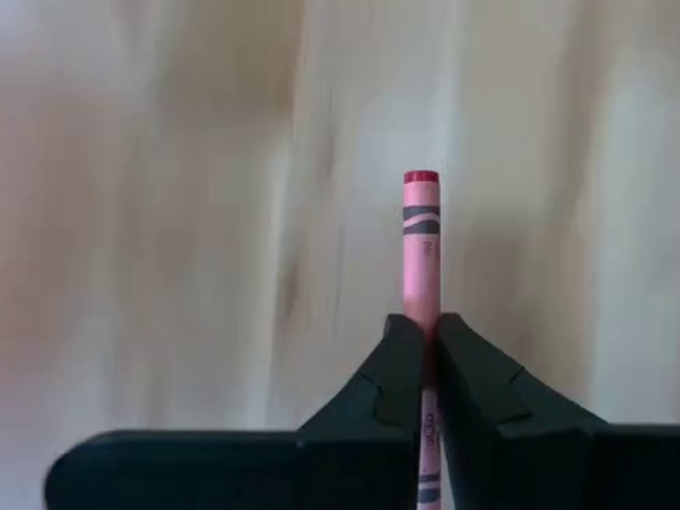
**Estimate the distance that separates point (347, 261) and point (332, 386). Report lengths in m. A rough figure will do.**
Approximately 0.03 m.

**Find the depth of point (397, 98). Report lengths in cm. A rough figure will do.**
That's 13 cm.

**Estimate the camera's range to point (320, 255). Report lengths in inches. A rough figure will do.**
The depth is 5 in.

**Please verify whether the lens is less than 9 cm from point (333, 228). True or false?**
false

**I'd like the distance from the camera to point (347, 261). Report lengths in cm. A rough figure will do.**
Roughly 13 cm.

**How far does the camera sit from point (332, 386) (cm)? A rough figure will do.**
I'd estimate 12 cm.

